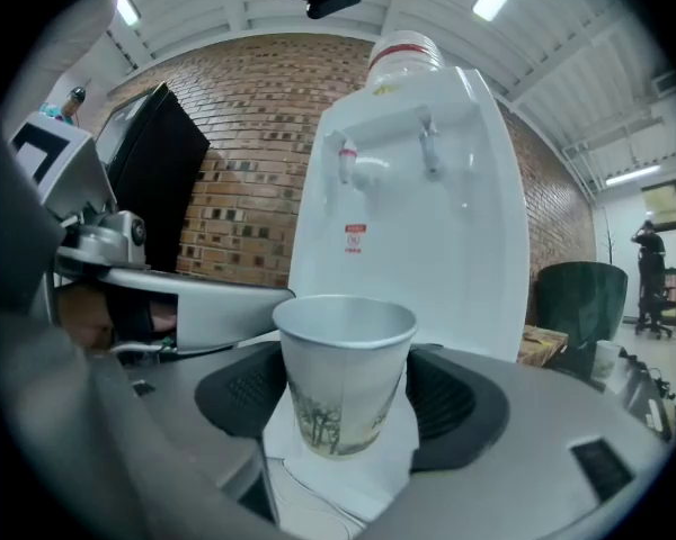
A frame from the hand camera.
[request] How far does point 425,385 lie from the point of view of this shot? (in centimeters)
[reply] Looks like 6.5 centimeters.
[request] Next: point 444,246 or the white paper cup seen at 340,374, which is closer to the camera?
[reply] The white paper cup seen at 340,374 is closer to the camera.
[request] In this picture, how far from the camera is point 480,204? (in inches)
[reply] It's roughly 5.8 inches from the lens.
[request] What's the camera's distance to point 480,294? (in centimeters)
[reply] About 14.6 centimeters from the camera.
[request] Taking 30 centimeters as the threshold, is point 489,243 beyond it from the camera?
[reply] No.
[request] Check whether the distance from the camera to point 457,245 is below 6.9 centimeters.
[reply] No.
